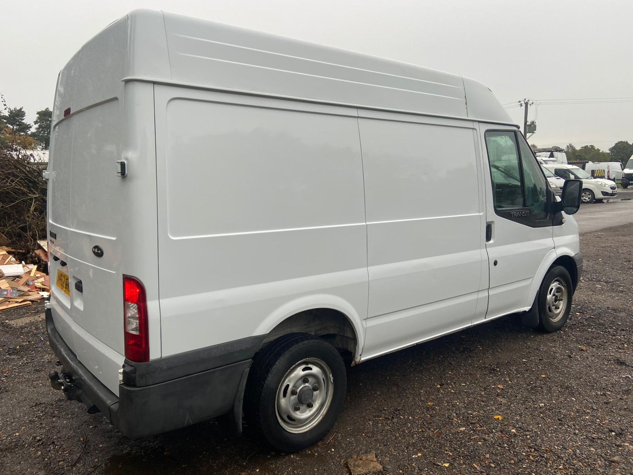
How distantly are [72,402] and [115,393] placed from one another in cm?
155

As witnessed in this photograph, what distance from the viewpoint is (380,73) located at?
3.30m

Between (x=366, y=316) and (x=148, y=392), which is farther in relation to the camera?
(x=366, y=316)

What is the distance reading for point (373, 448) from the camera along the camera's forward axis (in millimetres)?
3041

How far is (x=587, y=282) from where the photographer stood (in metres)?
7.30

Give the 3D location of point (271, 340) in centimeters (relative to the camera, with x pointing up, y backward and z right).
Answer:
(-66, -294, -29)

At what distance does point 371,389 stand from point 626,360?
8.36ft

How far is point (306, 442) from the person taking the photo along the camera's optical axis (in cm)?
301

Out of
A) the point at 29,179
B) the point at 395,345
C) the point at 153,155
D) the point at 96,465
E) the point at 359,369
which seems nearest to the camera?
the point at 153,155

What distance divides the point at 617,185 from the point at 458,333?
4171 centimetres

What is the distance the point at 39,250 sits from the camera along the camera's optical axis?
7.90m

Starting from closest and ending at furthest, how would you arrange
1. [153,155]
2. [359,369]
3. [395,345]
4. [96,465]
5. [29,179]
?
1. [153,155]
2. [96,465]
3. [395,345]
4. [359,369]
5. [29,179]

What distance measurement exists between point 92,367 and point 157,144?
1450 mm

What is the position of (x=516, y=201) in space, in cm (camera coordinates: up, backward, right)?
(35, -436, 190)

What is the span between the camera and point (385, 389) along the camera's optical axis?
3848 mm

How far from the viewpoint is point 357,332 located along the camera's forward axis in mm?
3217

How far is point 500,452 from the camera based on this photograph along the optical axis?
297cm

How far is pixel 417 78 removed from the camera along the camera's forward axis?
356cm

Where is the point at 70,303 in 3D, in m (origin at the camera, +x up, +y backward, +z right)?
(-0.44, -3.07, -1.65)

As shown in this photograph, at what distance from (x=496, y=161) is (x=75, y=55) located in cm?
349

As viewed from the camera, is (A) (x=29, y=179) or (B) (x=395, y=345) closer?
(B) (x=395, y=345)

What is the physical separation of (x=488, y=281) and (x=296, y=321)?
1989 mm

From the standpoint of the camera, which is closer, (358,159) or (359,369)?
(358,159)
